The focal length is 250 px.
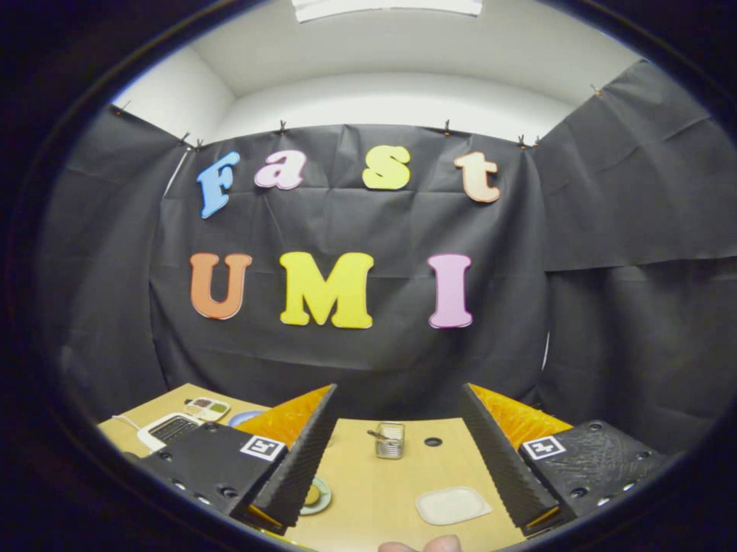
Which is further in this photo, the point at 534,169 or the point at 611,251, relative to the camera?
the point at 534,169

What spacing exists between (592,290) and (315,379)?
1085 millimetres

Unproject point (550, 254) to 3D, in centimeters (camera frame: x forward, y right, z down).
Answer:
(79.1, 71.8, -10.4)

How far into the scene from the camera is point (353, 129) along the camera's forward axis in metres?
0.950

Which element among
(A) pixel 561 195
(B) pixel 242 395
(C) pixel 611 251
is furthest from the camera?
(B) pixel 242 395

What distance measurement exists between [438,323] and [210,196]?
1.259 m

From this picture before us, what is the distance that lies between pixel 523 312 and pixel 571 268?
277 mm

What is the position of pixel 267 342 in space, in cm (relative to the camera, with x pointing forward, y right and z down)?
(92.1, -42.2, 30.4)

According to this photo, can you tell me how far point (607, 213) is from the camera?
0.470 meters

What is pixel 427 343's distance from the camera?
34.32 inches

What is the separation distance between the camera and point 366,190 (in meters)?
0.945

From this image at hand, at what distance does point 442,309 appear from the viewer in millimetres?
871

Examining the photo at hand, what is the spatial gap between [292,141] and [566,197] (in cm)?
124.3

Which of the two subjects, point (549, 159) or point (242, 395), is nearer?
point (549, 159)

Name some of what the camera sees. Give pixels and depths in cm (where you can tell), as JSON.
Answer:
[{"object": "small compartment dish", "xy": [206, 408]}, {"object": "small silvery toaster", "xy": [389, 441], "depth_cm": 50.4}, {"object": "wooden table", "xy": [381, 483]}, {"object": "green plate", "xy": [325, 503]}, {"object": "white tray", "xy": [453, 505]}]

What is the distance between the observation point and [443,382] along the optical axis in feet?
2.840

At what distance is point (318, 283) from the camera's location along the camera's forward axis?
936mm

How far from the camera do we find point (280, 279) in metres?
0.952
